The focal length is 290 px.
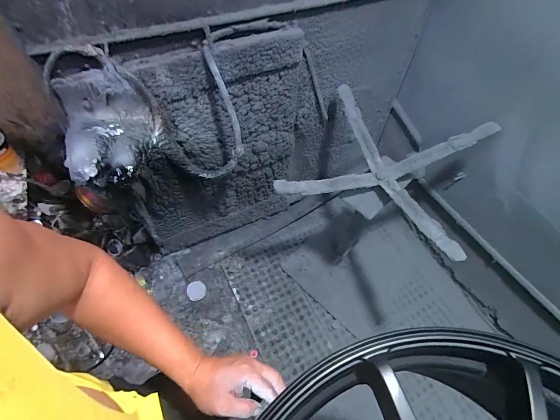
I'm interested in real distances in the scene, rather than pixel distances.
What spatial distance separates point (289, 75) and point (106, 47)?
0.54 meters

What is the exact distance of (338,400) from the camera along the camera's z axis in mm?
1251

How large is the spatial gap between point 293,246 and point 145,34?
116.9 centimetres

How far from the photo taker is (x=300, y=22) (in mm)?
880

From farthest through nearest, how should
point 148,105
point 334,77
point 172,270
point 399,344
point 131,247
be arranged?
point 172,270 → point 131,247 → point 334,77 → point 148,105 → point 399,344

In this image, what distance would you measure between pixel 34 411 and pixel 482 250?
1516 mm

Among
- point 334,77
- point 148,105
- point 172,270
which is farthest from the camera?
point 172,270

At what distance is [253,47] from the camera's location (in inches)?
32.48

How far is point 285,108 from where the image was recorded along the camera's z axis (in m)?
1.07

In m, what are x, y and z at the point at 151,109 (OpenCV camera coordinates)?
(-0.351, -0.274, 0.788)

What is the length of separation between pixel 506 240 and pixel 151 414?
1331mm

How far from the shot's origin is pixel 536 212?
1007 millimetres

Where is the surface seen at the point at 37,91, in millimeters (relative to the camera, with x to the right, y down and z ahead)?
(-934, -457, 1111)

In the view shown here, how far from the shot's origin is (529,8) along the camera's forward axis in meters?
1.08

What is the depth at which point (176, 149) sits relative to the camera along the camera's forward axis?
0.89 m

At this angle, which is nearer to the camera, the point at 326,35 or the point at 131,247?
the point at 326,35

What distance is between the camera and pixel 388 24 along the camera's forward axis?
106.4cm

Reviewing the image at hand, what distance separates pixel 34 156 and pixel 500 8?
1.94 metres

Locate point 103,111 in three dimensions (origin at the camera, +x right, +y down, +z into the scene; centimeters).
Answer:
(-45.2, -25.2, 73.7)

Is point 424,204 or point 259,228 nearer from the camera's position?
point 424,204

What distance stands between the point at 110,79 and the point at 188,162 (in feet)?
1.04

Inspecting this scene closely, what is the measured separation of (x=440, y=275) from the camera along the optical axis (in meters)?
1.52

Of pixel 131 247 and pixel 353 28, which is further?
pixel 131 247
